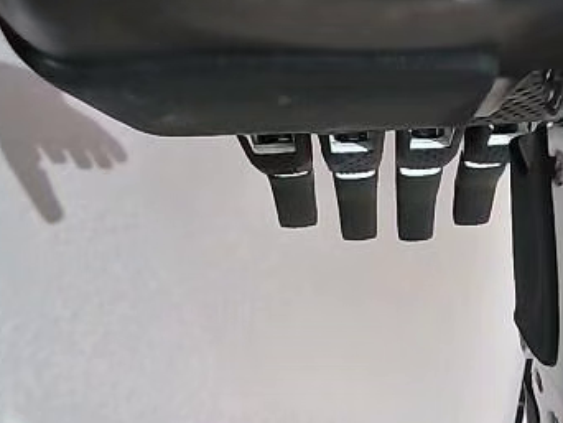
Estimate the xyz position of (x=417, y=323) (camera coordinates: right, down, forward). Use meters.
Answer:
(0.296, 0.246, 1.122)

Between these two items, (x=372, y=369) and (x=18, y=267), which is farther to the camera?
(x=372, y=369)

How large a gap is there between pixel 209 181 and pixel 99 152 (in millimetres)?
148

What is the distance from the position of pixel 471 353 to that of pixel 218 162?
0.865m

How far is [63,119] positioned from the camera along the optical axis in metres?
0.675

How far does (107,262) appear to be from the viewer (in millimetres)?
704

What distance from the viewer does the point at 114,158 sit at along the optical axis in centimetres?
71.1

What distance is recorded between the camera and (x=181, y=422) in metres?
0.768

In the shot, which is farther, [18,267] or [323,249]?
[323,249]

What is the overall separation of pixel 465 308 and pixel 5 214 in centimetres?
99.0

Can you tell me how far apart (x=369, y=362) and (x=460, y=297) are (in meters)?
0.345

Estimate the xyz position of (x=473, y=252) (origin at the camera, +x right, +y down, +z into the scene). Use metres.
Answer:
(0.475, 0.100, 1.260)

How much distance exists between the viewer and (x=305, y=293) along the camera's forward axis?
2.978ft

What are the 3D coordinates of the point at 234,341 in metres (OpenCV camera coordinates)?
(-0.070, 0.200, 0.823)

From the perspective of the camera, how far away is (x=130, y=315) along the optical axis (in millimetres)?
722

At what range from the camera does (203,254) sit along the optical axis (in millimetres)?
784

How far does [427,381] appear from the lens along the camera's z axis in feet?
3.801

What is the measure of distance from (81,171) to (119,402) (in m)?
0.292

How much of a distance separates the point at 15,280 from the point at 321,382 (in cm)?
52.1

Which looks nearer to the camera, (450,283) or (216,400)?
(216,400)

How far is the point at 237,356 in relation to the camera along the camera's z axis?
82.5cm
